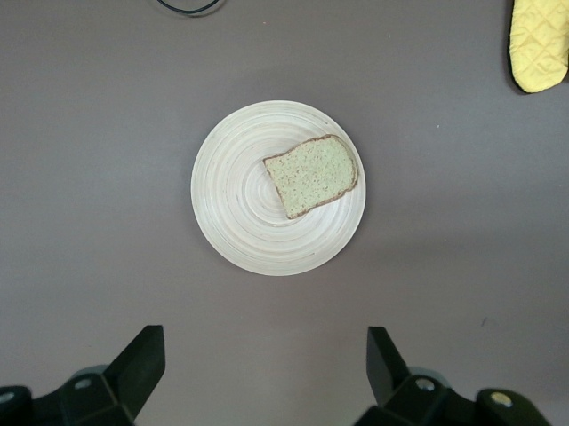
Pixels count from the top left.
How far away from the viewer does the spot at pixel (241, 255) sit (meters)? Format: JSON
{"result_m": 0.622}
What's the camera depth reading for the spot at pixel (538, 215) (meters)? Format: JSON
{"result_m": 0.621}
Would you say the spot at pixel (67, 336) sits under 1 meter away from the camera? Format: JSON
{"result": true}
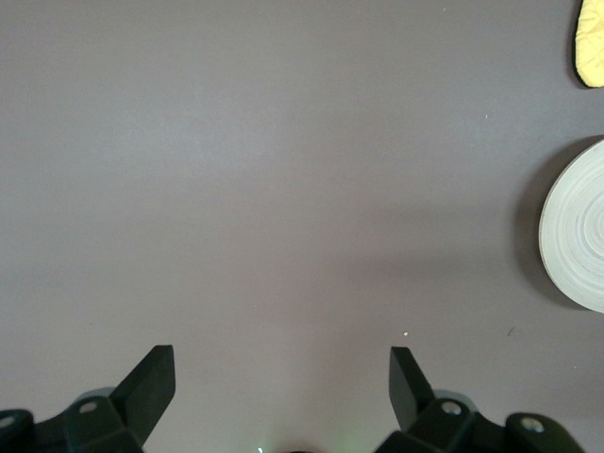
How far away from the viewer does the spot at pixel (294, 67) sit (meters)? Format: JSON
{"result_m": 0.587}
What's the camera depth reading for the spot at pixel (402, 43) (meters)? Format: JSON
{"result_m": 0.577}
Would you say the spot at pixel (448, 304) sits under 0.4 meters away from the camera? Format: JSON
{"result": false}
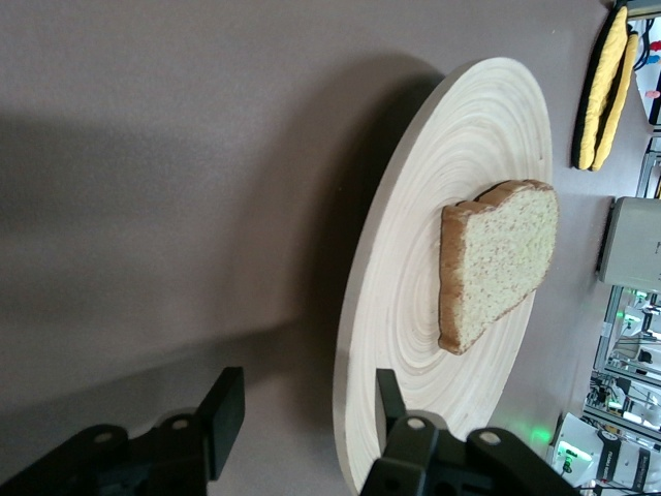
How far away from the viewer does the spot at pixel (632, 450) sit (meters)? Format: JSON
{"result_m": 1.071}
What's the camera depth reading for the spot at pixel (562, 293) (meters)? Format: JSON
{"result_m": 0.776}
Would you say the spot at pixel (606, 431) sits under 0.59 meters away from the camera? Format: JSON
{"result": false}
